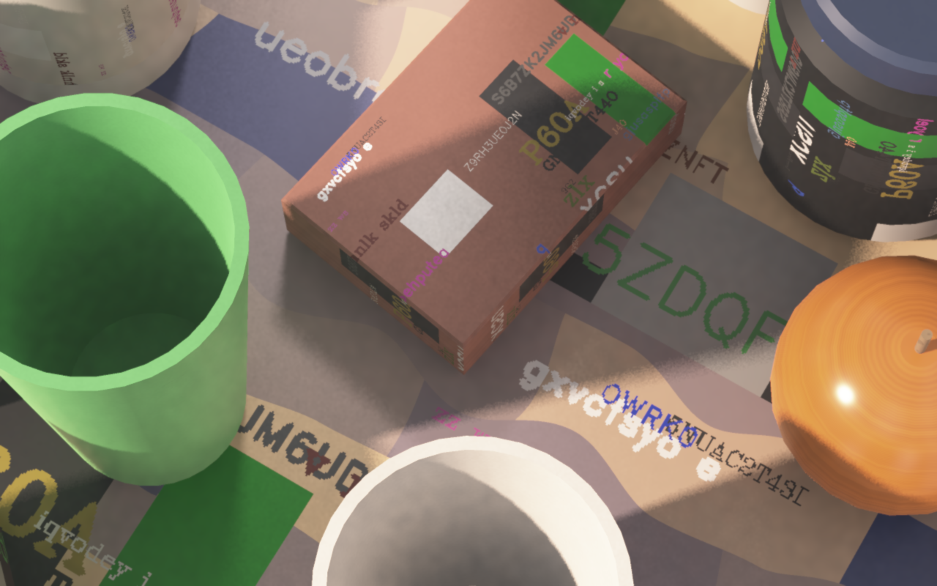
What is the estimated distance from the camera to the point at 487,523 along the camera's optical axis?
60.6 centimetres

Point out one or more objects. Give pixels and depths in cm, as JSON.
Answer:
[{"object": "cup", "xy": [124, 283], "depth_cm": 64.9}]

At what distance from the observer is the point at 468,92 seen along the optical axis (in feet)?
2.183

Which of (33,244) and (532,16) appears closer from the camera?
(33,244)

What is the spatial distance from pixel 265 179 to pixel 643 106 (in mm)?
98

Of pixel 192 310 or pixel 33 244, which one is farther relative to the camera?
pixel 192 310

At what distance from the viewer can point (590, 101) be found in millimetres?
665

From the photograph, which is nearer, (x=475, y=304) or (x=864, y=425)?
(x=864, y=425)

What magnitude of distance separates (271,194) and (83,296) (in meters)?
0.061

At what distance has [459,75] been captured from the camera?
2.188 feet

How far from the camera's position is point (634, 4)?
69.8 cm

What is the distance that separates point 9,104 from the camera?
69.0cm

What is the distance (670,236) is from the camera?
67.7cm

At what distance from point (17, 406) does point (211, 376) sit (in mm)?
98

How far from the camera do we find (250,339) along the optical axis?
2.193 ft

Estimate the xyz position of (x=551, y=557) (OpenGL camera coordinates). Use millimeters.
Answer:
(19, -60, -605)

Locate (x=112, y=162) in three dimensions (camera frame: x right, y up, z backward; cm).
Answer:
(-7.8, 2.9, -59.2)

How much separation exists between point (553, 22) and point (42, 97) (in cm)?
13.2
